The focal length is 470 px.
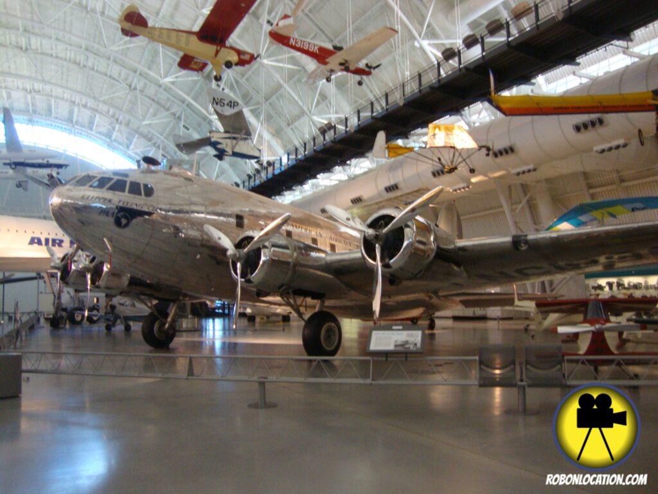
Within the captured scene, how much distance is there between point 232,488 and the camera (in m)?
3.52

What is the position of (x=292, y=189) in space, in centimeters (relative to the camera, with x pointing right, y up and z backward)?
(-301, 468, -3831)

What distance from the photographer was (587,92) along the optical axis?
17.8m

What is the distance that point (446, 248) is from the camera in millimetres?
9234

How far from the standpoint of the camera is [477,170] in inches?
925

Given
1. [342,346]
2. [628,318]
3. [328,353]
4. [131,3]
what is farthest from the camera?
[131,3]

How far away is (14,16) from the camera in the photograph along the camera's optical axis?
30.6 meters

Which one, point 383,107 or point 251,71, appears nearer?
point 383,107

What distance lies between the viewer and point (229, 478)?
12.2 ft

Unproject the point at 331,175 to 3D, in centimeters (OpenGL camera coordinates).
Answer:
(19, 601, -3950)

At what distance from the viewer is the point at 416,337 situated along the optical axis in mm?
6227

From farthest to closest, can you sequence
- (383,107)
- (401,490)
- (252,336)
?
1. (383,107)
2. (252,336)
3. (401,490)

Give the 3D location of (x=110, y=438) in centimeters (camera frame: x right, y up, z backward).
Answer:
(-229, -200, -493)

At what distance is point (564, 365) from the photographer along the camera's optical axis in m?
5.38

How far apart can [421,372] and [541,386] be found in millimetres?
3844

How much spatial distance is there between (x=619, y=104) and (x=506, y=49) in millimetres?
4991

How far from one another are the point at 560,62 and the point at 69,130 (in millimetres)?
50959

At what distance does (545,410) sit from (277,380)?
3326 millimetres

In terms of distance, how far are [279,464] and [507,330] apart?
21.0m

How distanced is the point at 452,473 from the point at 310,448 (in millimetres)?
1375

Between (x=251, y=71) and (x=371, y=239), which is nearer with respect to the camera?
(x=371, y=239)

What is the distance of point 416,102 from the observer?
2325 cm

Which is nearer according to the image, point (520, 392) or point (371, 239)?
point (520, 392)
